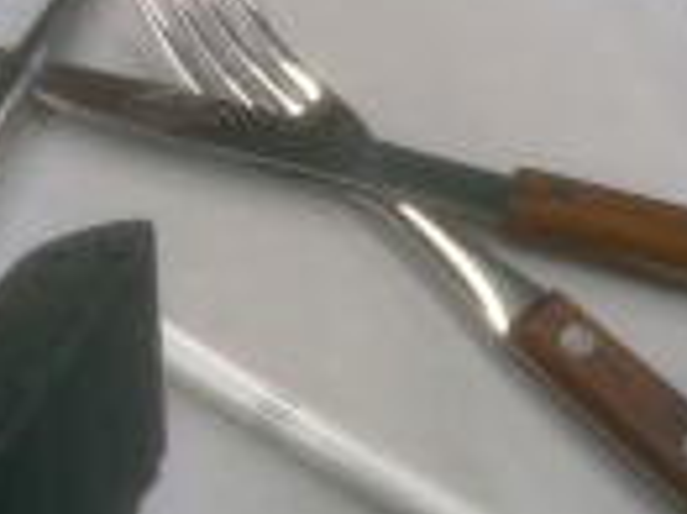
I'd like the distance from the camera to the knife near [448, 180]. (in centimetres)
~21 centimetres
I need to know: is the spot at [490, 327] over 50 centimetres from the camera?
no
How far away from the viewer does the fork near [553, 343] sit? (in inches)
~7 inches
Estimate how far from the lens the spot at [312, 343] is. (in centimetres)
~20 centimetres
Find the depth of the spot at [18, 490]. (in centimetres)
~7 centimetres
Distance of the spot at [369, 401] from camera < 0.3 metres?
yes
